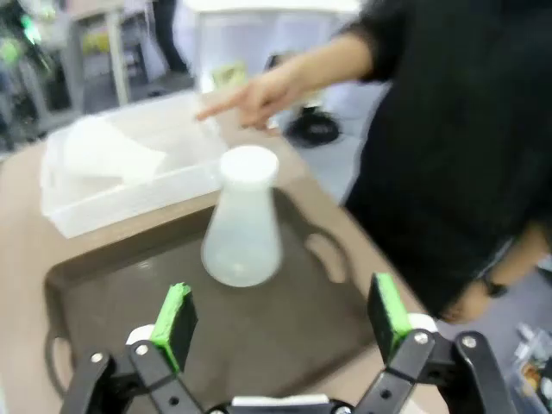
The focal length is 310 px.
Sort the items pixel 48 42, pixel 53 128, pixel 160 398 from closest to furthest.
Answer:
pixel 160 398, pixel 48 42, pixel 53 128

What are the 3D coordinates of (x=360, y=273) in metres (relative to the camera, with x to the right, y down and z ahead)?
(0.121, 0.087, 0.439)

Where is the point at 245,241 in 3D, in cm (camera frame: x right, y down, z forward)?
(-3.6, 3.0, 35.1)

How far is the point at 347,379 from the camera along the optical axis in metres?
0.338

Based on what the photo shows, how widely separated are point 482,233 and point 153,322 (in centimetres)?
46.6

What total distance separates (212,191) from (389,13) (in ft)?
1.404

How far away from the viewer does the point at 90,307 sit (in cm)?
35.3

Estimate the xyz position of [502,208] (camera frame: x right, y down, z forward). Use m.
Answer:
(0.303, -0.008, 0.344)

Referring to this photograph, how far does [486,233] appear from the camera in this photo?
1.255 ft

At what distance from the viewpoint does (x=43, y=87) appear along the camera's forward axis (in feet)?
5.935

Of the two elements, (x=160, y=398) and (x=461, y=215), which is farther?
(x=461, y=215)

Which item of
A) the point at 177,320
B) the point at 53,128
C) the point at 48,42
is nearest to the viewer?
the point at 177,320

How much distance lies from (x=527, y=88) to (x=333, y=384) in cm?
42.0

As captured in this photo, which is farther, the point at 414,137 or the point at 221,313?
the point at 414,137

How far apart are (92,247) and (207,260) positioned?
0.188 meters

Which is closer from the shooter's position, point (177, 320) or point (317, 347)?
point (177, 320)

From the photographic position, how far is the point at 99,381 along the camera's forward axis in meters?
0.076

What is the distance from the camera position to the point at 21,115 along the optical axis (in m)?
1.659

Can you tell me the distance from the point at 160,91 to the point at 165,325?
252.3cm

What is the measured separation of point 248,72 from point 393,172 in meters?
2.495

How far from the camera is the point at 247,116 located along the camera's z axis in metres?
0.444

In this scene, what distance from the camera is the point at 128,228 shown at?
43.9 cm

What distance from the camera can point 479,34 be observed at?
288 mm
